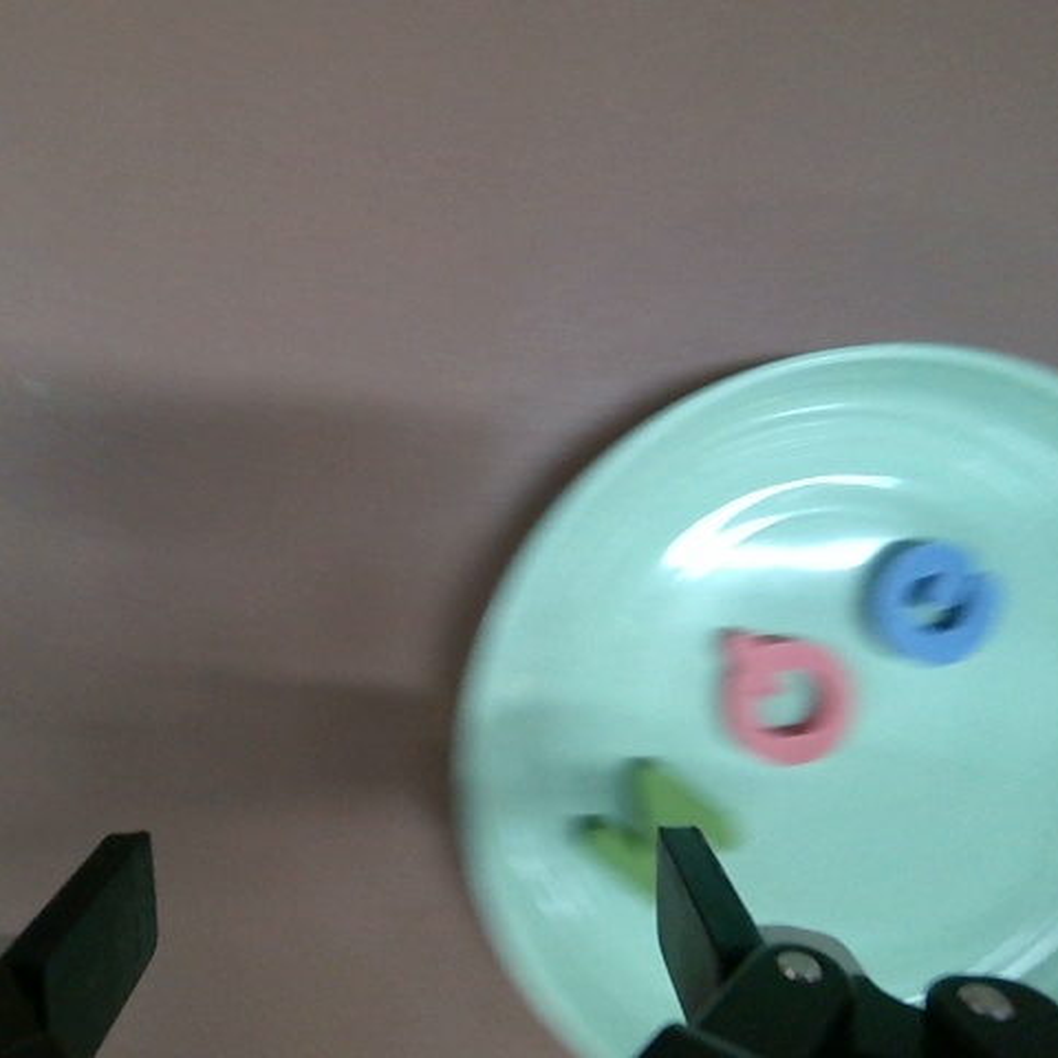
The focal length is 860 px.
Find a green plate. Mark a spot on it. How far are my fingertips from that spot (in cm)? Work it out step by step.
Where the fingertips would meet: pixel (405, 843), depth ≈ 16.4 cm
Green plate: pixel (986, 554), depth ≈ 21.3 cm
Forward = object depth - fingertip depth = 21.3 - 16.4 = 4.9 cm
Right of the fingertips ≈ 14.3 cm
Down from the fingertips ≈ -5.4 cm
Straight-line distance = √(forward² + right² + down²) = √(4.9² + 14.3² + (-5.4)²) = 16.1 cm
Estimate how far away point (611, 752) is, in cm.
21.6
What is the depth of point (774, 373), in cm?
19.4
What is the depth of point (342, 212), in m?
0.211
